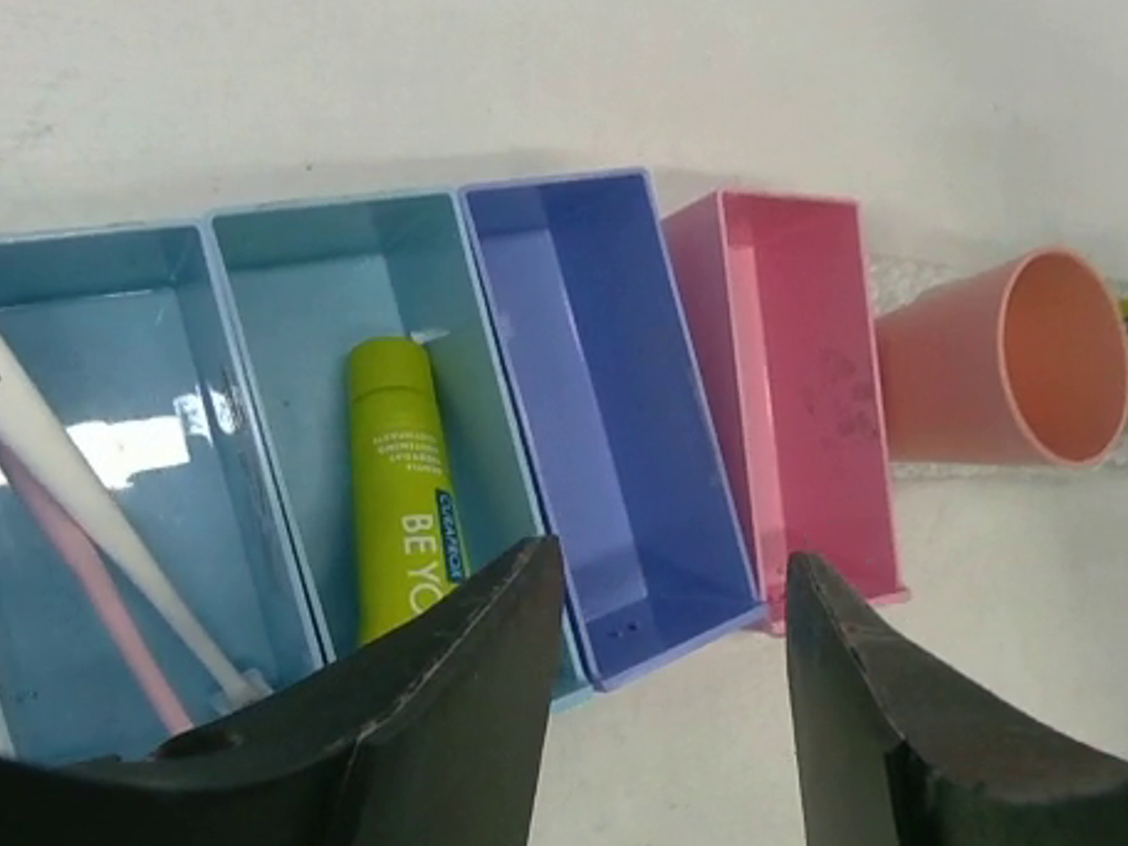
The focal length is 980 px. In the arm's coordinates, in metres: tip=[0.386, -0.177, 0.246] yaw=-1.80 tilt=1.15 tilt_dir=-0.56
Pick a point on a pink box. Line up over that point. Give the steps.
Pink box: pixel (782, 382)
Going straight down, the gripper lands at: (343, 585)
Gap right in the image ≈ 0.199 m
Gap up in the image ≈ 0.099 m
Image right, in the arm's axes = (cos(yaw), sin(yaw)) = (cos(-1.80), sin(-1.80)) = (-0.227, -0.974)
Image up, in the arm's axes = (-sin(yaw), cos(yaw)) = (0.974, -0.227)
Move = gap right × image right + gap up × image up = 0.199 × (-0.227, -0.974) + 0.099 × (0.974, -0.227) = (0.051, -0.216) m
New position = tip + move = (0.386, -0.177) + (0.051, -0.216) = (0.437, -0.393) m
Distance to move = √(0.051² + (-0.216)²) = 0.222 m
Lined up to begin with (within 0.02 m)? 0.222 ≥ 0.02, so no
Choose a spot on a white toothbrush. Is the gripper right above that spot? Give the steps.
White toothbrush: pixel (65, 495)
Going straight down, the gripper lands at: (343, 585)
Gap right in the image ≈ -0.074 m
Gap up in the image ≈ 0.021 m
Image right, in the arm's axes = (cos(yaw), sin(yaw)) = (cos(-1.80), sin(-1.80)) = (-0.227, -0.974)
Image up, in the arm's axes = (-sin(yaw), cos(yaw)) = (0.974, -0.227)
Move = gap right × image right + gap up × image up = -0.074 × (-0.227, -0.974) + 0.021 × (0.974, -0.227) = (0.037, 0.067) m
New position = tip + move = (0.386, -0.177) + (0.037, 0.067) = (0.423, -0.110) m
Distance to move = √(0.037² + 0.067²) = 0.077 m
Lined up (within 0.02 m)? 0.077 ≥ 0.02, so no
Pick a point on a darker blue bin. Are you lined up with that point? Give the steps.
Darker blue bin: pixel (597, 399)
Going straight down, the gripper lands at: (343, 585)
Gap right in the image ≈ 0.110 m
Gap up in the image ≈ 0.080 m
Image right, in the arm's axes = (cos(yaw), sin(yaw)) = (cos(-1.80), sin(-1.80)) = (-0.227, -0.974)
Image up, in the arm's axes = (-sin(yaw), cos(yaw)) = (0.974, -0.227)
Move = gap right × image right + gap up × image up = 0.110 × (-0.227, -0.974) + 0.080 × (0.974, -0.227) = (0.053, -0.125) m
New position = tip + move = (0.386, -0.177) + (0.053, -0.125) = (0.439, -0.302) m
Distance to move = √(0.053² + (-0.125)²) = 0.136 m
Lined up (within 0.02 m)? 0.136 ≥ 0.02, so no
